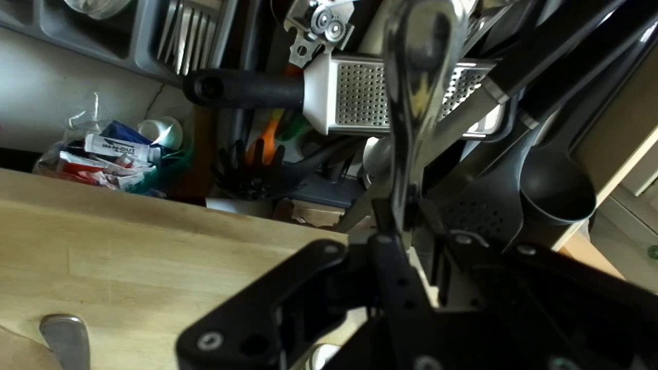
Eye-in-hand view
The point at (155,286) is 0 millimeters above the counter.
